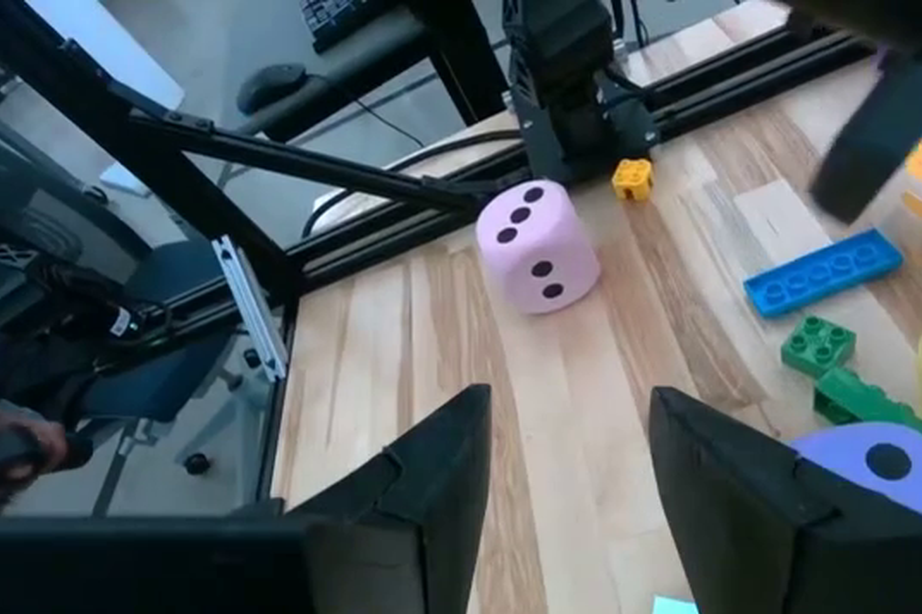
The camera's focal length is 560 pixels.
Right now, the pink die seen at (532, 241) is 31.8 cm from the gripper tips.
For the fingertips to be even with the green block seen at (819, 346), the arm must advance 22.1 cm.
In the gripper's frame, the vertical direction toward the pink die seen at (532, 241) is down.
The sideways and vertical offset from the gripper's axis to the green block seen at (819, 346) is 17.4 cm right and 8.6 cm down.
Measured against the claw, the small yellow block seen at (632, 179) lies right.
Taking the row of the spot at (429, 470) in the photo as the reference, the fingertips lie above it.
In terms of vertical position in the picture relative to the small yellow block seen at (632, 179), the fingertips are further down.
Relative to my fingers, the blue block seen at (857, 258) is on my right.
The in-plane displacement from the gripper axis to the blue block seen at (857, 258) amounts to 21.8 cm right and 4.3 cm down.
